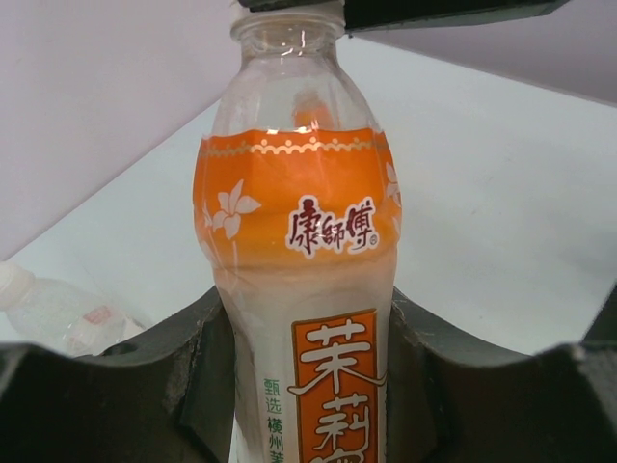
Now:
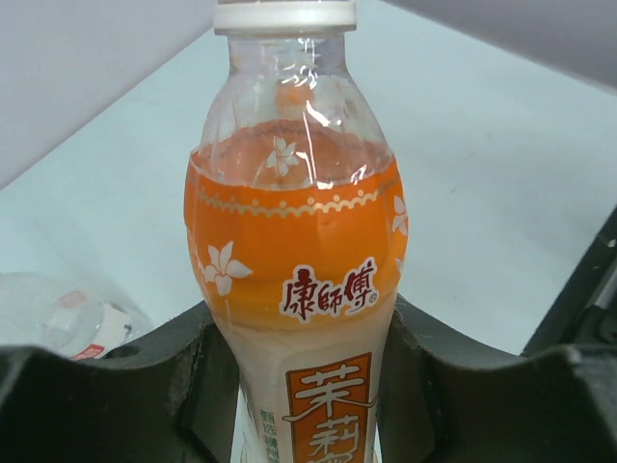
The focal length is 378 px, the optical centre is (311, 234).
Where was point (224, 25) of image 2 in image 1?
moved
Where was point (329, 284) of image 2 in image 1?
moved
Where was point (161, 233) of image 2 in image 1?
[188, 264]
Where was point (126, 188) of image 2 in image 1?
[158, 224]
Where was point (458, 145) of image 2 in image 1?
[477, 167]
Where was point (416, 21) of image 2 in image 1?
[430, 60]
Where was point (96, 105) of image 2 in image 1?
[137, 153]
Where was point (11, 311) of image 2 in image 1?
[39, 319]
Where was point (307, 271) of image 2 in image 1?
moved
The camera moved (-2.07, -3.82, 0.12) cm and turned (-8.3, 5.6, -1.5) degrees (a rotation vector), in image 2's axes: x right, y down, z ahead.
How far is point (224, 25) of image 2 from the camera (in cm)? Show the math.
Match in image 1: it moved, so can't triangulate
Estimated depth: about 8.3 cm
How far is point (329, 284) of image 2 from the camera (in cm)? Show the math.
Match in image 1: it moved, so can't triangulate
Estimated depth: about 8.5 cm
